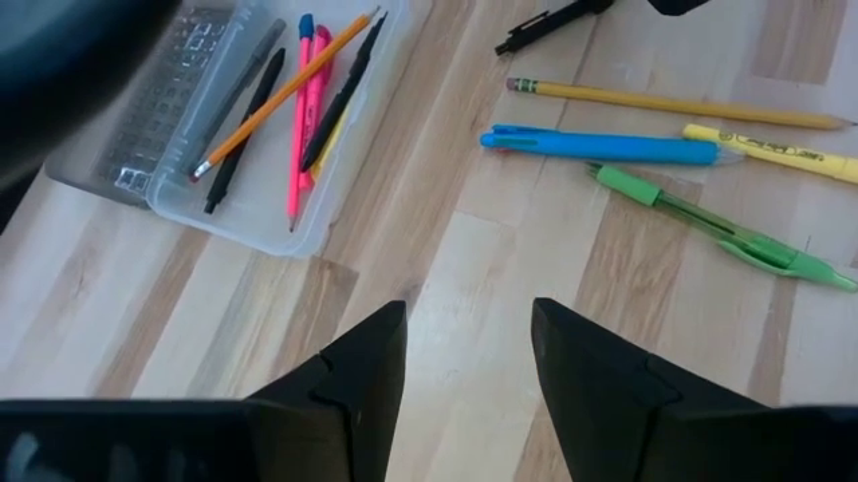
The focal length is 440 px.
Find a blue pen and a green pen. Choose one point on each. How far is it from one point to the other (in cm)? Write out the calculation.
Blue pen: at (528, 139), depth ≈ 26.8 cm
Green pen: at (746, 243), depth ≈ 22.4 cm
Offset across the image ≈ 12.2 cm
Depth offset = 26.8 − 22.4 = 4.4 cm
Distance = √(offset across the image² + depth offset²) = √(12.2² + 4.4²) = 13.0 cm
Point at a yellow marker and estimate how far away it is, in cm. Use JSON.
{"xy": [835, 166], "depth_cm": 22.1}
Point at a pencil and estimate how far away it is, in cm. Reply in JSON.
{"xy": [713, 109], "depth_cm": 24.9}
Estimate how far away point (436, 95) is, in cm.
31.0
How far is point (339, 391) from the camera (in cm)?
6.3
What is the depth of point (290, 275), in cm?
30.2
